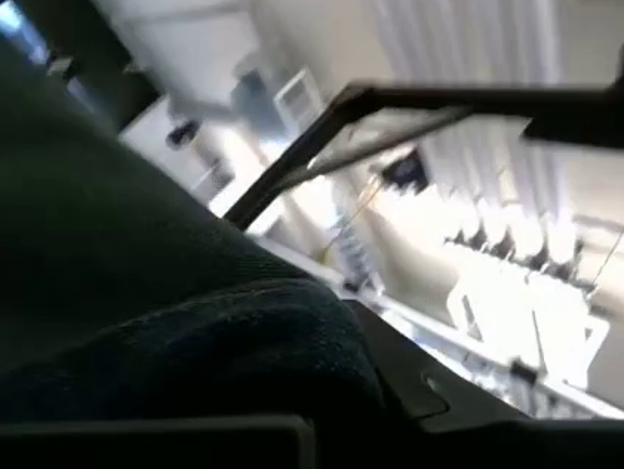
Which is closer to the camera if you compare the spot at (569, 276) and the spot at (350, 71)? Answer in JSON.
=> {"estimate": "spot at (569, 276)"}
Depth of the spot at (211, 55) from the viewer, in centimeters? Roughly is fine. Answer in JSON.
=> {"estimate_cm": 327}
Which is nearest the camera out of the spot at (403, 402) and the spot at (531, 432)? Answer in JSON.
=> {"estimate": "spot at (531, 432)"}
